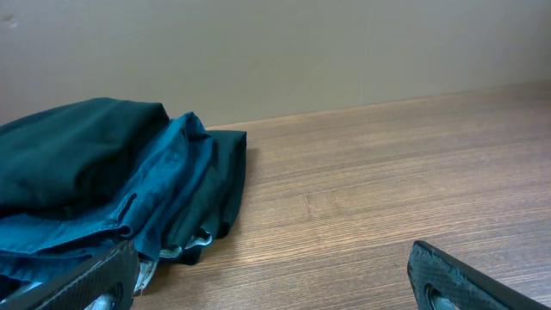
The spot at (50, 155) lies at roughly 24.2 cm from the camera.
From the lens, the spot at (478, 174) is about 38.9 cm away.
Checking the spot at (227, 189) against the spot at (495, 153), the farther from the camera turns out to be the spot at (495, 153).
